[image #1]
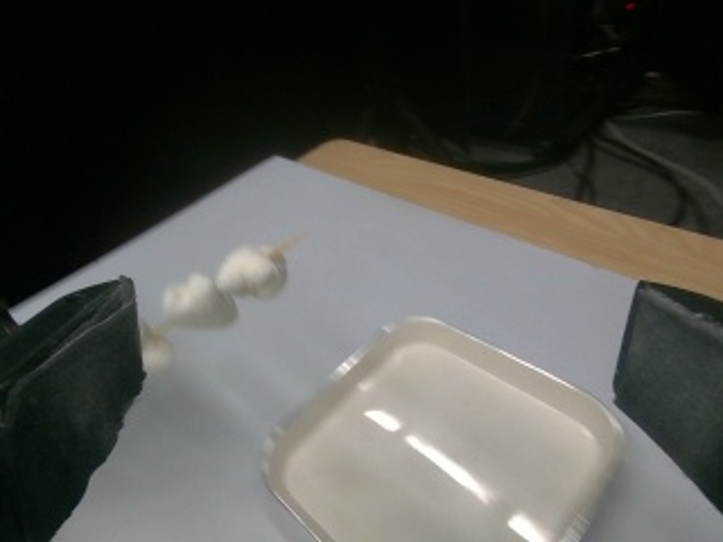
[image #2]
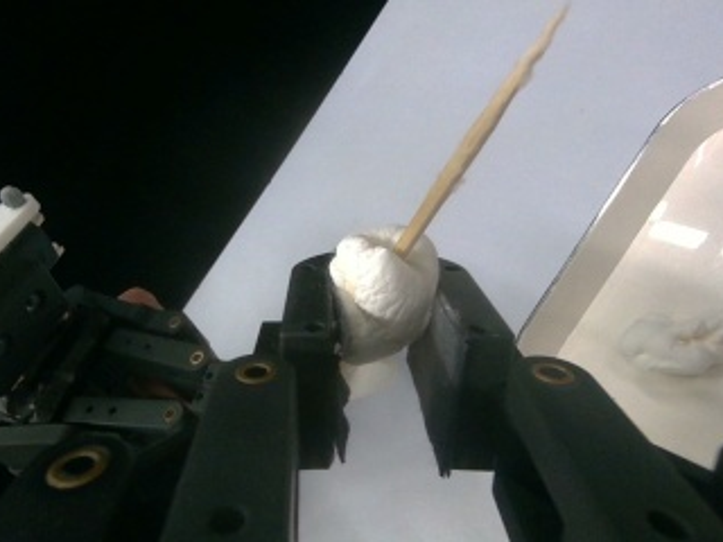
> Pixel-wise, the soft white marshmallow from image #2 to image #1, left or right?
left
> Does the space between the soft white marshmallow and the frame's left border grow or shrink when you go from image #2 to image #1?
shrink
